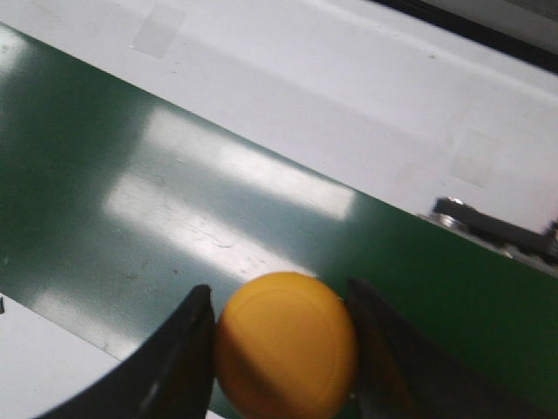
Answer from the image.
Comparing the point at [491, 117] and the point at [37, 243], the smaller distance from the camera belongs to the point at [37, 243].
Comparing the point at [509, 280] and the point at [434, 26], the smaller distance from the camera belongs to the point at [509, 280].
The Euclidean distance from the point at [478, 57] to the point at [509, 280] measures 19 cm.
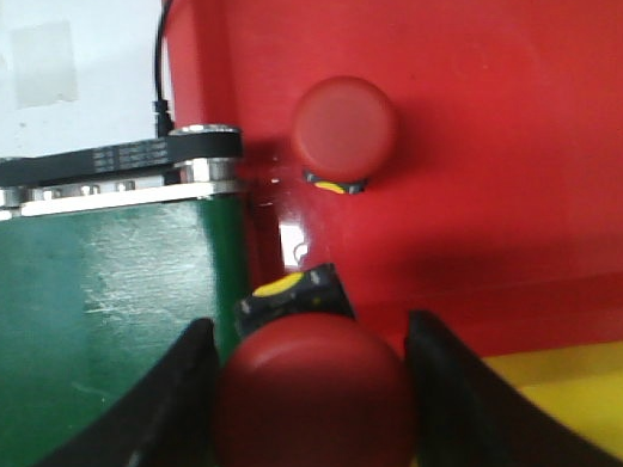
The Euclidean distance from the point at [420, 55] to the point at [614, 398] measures 18 cm.
